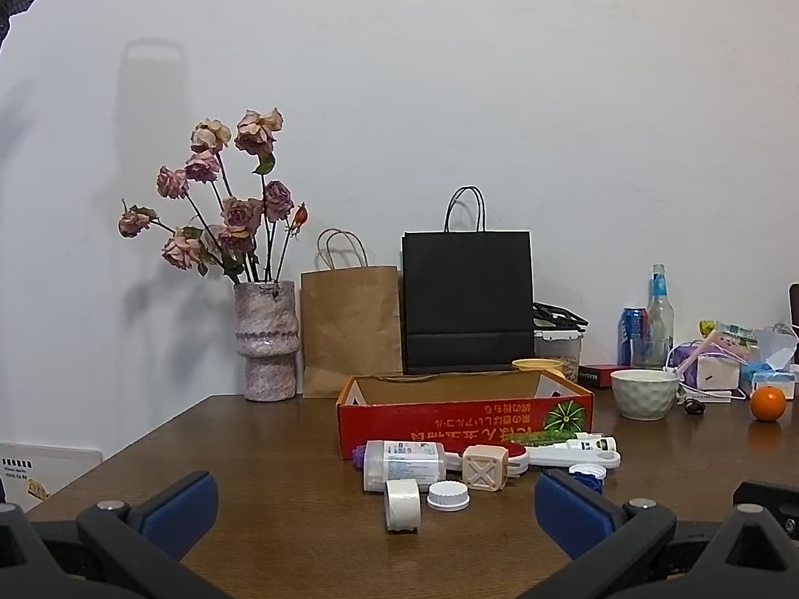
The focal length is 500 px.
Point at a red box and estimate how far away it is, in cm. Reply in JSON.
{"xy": [464, 418], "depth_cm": 60.5}
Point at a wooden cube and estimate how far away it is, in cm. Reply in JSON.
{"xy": [485, 468], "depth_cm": 49.6}
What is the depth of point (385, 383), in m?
0.83
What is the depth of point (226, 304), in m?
1.09
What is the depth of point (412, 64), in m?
1.01
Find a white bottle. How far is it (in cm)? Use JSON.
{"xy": [404, 464], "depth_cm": 49.1}
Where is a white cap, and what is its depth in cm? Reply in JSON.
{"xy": [449, 496], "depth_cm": 45.7}
